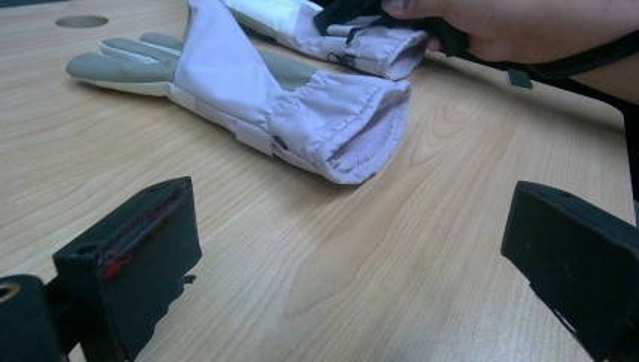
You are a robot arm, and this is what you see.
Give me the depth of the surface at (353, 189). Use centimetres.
The surface at (353, 189) sits about 19.3 cm away.
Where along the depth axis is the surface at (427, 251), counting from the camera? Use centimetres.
Its depth is about 16.2 cm.
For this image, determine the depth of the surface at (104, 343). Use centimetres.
It's about 6.3 cm away.
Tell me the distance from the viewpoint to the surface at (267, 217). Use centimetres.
About 16.8 cm.
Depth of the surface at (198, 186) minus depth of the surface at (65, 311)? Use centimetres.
12.2 cm.
